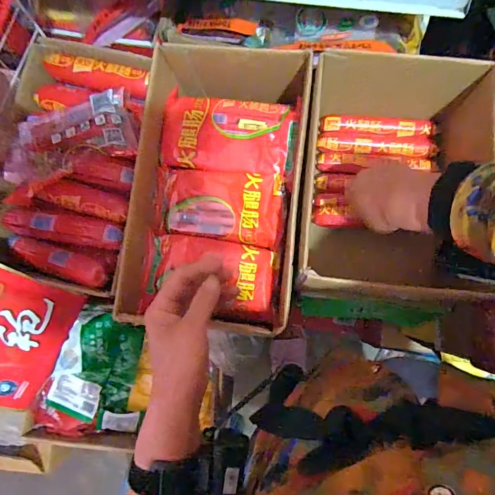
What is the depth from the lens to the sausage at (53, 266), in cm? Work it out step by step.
Edge pixels: (8, 245), (113, 269)
Real span parallel to the image plane ≈ 15.6 cm
Span in the image = √((113 − 8)² + (269 − 245)²) = 108 px
Focal length ≈ 380 px
Depth = focal length × real span ÷ span in the image = 380 × 15.6 ÷ 108 = 54.9 cm
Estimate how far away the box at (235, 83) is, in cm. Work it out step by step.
Edge pixels: (239, 47), (212, 325)
Real span parallel to the image plane ≈ 37.3 cm
Span in the image = √((239 − 212)² + (325 − 47)²) = 279 px
Depth = focal length × real span ÷ span in the image = 380 × 37.3 ÷ 279 = 50.8 cm
